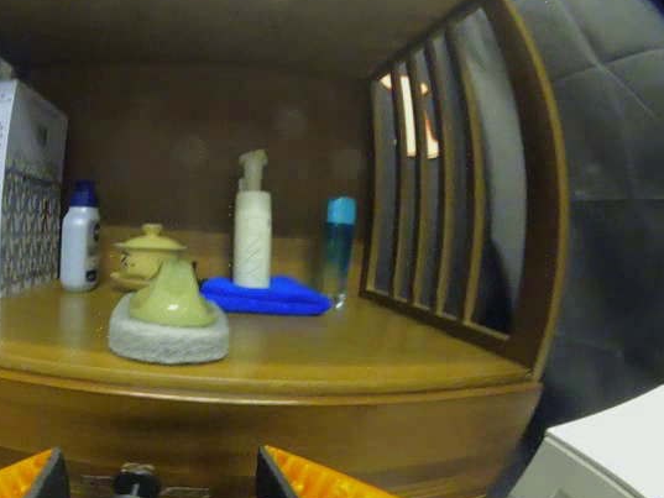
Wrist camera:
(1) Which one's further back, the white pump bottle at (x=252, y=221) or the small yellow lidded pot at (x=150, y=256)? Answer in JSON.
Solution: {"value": "white pump bottle"}
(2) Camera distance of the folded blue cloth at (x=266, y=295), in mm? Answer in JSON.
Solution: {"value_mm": 389}
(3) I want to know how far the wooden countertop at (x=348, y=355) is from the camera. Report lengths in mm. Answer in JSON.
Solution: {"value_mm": 279}
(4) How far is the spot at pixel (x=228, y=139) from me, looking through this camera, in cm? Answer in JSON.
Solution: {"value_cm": 54.0}
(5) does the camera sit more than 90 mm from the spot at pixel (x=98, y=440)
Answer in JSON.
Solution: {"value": true}
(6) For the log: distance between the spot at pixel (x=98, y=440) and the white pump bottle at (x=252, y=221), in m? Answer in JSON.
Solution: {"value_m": 0.343}
